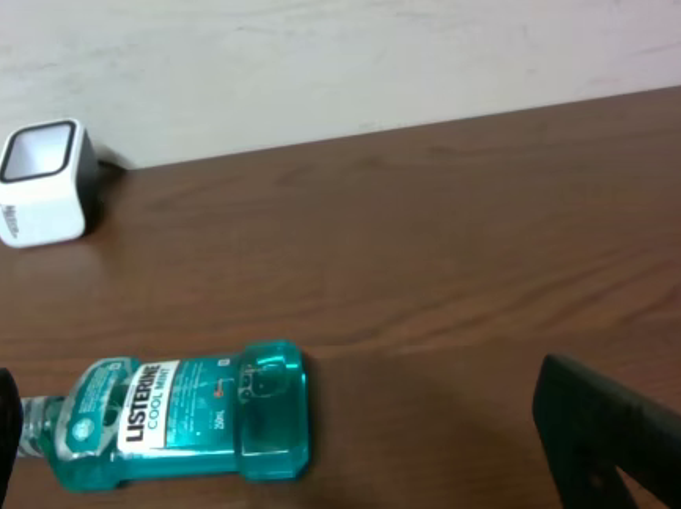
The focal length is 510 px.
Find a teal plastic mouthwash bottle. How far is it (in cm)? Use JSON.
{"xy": [198, 415], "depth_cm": 25.1}
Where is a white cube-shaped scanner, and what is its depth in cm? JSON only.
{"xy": [44, 184], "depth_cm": 47.0}
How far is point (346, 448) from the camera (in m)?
0.264
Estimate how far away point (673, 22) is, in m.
0.525
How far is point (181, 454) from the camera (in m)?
0.245
